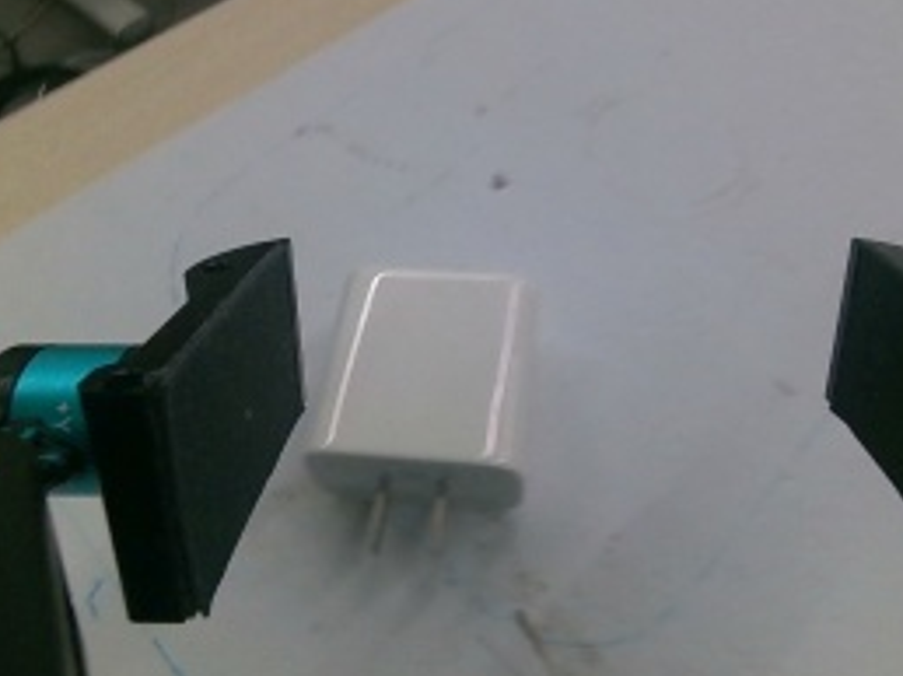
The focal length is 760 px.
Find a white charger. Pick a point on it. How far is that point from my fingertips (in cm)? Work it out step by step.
Where the fingertips would meet: at (570, 323), depth ≈ 11.2 cm
White charger: at (414, 436), depth ≈ 15.5 cm
Forward = object depth - fingertip depth = 15.5 - 11.2 = 4.3 cm
Right of the fingertips ≈ -2.8 cm
Down from the fingertips ≈ 2.6 cm
Total distance = √(forward² + right² + down²) = √(4.3² + (-2.8)² + 2.6²) = 5.8 cm
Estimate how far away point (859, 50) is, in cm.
26.5
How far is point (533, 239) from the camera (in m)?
0.219
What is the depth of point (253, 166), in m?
0.239
